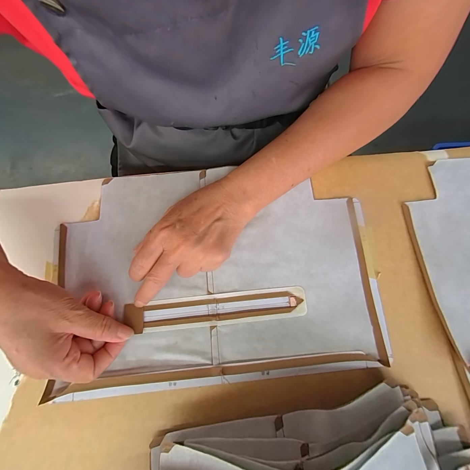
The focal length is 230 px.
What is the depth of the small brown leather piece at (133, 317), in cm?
25.3
